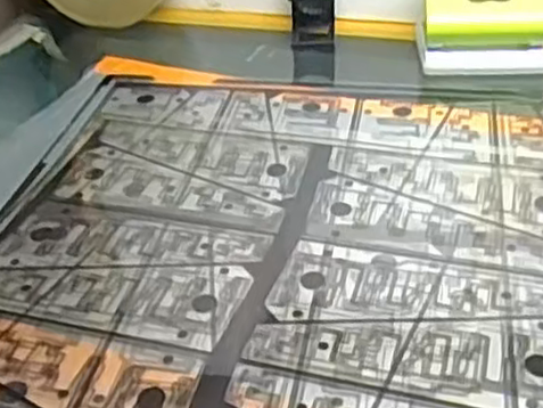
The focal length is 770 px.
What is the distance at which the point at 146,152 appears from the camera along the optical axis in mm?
529

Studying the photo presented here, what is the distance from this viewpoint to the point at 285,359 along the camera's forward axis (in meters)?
0.368

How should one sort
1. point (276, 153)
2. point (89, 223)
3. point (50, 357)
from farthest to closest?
point (276, 153) → point (89, 223) → point (50, 357)

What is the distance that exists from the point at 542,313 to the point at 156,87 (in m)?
0.354

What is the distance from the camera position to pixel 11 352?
38.0 cm

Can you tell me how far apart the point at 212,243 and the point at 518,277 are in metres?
0.171

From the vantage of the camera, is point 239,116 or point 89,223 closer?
point 89,223

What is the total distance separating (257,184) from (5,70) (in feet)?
1.112

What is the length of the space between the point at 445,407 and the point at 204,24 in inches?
19.58

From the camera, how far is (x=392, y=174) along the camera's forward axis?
491 millimetres

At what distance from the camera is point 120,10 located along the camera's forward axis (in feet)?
2.296

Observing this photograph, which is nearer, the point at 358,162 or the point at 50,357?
the point at 50,357

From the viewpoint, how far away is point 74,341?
38.5cm

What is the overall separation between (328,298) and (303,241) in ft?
0.162

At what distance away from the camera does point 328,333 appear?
1.248 feet

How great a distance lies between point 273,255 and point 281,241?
0.51 inches

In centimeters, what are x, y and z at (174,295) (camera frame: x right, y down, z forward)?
(-5.2, 4.9, 40.8)

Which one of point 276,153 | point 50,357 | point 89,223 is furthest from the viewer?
point 276,153

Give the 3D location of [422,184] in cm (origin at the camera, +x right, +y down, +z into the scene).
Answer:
(9.5, -1.3, 48.1)

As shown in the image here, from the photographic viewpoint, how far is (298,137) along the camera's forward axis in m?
0.534

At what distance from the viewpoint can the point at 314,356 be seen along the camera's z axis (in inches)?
14.51

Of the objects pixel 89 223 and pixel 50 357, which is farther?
pixel 89 223

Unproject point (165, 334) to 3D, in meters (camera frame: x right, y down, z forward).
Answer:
(-0.053, 0.066, 0.385)
